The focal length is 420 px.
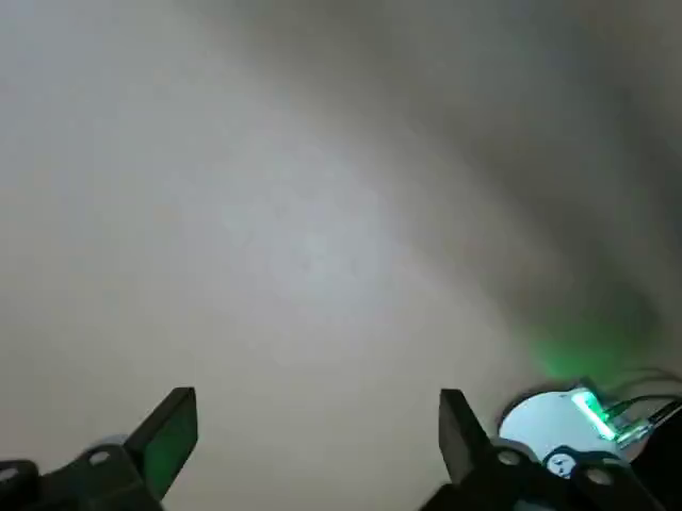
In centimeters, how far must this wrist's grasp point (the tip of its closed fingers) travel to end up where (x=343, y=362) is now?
43.5

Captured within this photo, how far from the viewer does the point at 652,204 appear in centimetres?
54.7

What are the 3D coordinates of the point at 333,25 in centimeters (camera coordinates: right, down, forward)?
(-1.0, -24.7, 42.8)

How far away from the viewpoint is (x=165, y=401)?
12.7 centimetres

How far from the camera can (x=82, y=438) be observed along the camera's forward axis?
0.576 metres

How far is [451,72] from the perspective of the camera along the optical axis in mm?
459

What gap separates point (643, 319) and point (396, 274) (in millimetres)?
394

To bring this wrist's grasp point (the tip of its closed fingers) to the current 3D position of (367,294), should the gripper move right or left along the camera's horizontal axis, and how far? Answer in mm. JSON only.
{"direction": "right", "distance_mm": 40}

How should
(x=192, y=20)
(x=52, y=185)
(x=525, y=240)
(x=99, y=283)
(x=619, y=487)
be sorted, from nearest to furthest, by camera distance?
(x=619, y=487) → (x=192, y=20) → (x=52, y=185) → (x=99, y=283) → (x=525, y=240)

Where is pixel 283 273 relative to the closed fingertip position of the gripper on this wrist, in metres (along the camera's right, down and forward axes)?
(-0.066, -0.036, 0.366)

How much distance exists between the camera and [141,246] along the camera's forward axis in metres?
0.488

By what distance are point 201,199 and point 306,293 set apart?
6.76 inches

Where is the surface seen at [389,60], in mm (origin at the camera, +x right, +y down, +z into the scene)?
(51, -219, 446)

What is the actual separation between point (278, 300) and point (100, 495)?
45.8 cm

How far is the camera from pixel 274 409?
0.597 meters

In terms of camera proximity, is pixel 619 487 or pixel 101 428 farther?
pixel 101 428

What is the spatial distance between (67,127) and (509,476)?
0.511 metres

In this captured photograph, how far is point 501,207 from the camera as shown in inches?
20.61

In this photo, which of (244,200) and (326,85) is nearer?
(326,85)

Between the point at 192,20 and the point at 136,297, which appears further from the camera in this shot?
the point at 136,297

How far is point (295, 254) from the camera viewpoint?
20.26 inches

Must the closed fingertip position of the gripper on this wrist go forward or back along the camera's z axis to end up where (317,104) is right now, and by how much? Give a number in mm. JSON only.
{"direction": "forward", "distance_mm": 299}

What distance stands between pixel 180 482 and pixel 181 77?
22.58 inches

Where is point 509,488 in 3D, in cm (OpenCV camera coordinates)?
(3.5, 4.7, 8.5)

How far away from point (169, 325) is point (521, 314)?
481mm

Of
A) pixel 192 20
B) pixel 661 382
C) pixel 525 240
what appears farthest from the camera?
pixel 661 382

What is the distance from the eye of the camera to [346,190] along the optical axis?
493 mm
